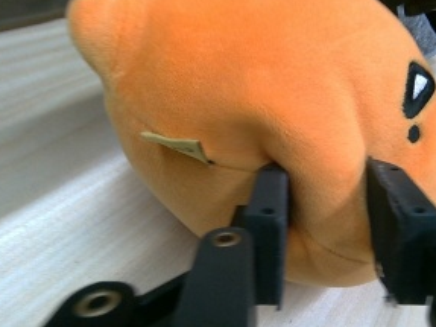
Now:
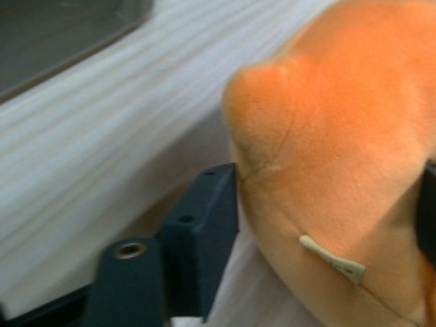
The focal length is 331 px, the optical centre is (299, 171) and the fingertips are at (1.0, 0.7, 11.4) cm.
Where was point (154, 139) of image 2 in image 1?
[63, 98]
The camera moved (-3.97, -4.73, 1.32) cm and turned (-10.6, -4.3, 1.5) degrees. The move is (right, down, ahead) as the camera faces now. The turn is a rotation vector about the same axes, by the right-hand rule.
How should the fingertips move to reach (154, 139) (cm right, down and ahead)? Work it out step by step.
In image 1: (63, 98)
Lens distortion: small
Without the rotation = (63, 98) rotated by (10.6, 4.3, -1.5) degrees = (84, 42)
Shift in y = 42 − 139 = -97 px
Pixels from centre = 42 − 171 = -129 px
Depth = (focal length × move down − pixels from centre × move ahead) / shift = (331 × (-4.73) − (-129) × 1.32) / (-97) = (-1565.63 − (-170.28)) / (-97) = -1395.35 / (-97) = 14.4 cm
Right of the camera = (x − centre x) × depth / focal length = (154 − 299) × 14.4 / 331 = -6.3 cm
Down from the camera = (y − centre y) × depth / focal length = (139 − 171) × 14.4 / 331 = -1.4 cm
From the fingertips = (right, down, depth) − fingertips = (-6.3, -1.4, 14.4) − (1.0, 0.7, 11.4) = (-7.3, -2.1, 3.0) cm
Between the fingers? no
